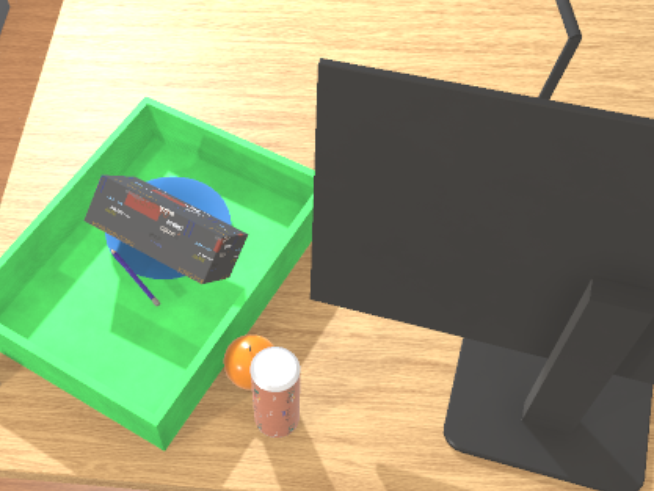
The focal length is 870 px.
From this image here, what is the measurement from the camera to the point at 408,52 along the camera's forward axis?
137.4 cm

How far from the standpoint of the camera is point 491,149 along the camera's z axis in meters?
0.716

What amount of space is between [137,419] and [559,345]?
0.456 metres

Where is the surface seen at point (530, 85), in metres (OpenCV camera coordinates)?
(0.298, -0.235, 1.339)

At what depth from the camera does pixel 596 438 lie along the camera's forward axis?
1.014 meters

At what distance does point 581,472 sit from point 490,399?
4.90 inches

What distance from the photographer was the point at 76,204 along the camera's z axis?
1139 mm

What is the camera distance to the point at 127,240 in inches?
41.08

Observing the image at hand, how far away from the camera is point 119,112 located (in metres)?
1.291

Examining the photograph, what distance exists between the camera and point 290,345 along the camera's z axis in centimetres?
107.7

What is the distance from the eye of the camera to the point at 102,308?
1.094 metres

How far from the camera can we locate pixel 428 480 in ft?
3.236

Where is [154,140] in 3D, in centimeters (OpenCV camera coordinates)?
(-25.3, -15.4, 125.7)

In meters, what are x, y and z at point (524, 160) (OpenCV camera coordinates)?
(0.155, -0.067, 0.717)
